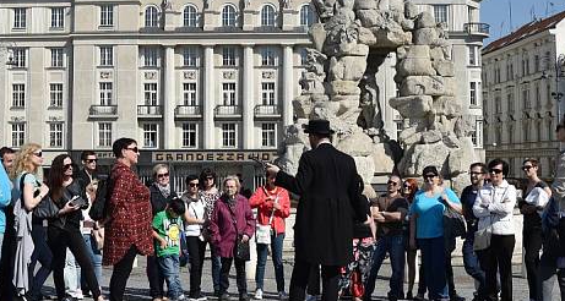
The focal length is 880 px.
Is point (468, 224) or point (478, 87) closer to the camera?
point (468, 224)

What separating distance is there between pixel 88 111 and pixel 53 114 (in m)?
2.93

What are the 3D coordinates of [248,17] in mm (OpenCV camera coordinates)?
(-2557, -9903, 65581)

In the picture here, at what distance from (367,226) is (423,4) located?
58781 mm

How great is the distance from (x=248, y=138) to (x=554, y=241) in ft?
185

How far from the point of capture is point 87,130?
65.0 m

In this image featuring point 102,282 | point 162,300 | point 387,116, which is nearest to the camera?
point 162,300

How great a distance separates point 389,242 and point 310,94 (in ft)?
25.4

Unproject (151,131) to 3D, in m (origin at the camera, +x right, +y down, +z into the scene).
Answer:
(-9.78, -1.42, 65.65)

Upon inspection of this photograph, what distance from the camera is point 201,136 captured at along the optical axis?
214ft

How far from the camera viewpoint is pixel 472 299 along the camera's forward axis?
11.3 m

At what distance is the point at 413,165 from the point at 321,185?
9.25m

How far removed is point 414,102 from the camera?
18.3m

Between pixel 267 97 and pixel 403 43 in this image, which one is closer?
pixel 403 43

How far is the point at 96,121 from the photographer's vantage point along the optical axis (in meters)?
65.1

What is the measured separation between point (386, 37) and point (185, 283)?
27.0 feet

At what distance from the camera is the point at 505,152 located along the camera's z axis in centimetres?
7578

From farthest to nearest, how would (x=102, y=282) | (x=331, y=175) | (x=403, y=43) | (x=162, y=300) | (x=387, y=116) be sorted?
1. (x=387, y=116)
2. (x=403, y=43)
3. (x=102, y=282)
4. (x=162, y=300)
5. (x=331, y=175)

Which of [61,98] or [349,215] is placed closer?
[349,215]

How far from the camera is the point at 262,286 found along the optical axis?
12.1 metres

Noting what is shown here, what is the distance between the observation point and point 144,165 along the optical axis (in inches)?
2491

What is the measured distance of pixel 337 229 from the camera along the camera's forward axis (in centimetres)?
832

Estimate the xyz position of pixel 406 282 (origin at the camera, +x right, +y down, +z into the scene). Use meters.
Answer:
(1.81, 1.93, 13.12)
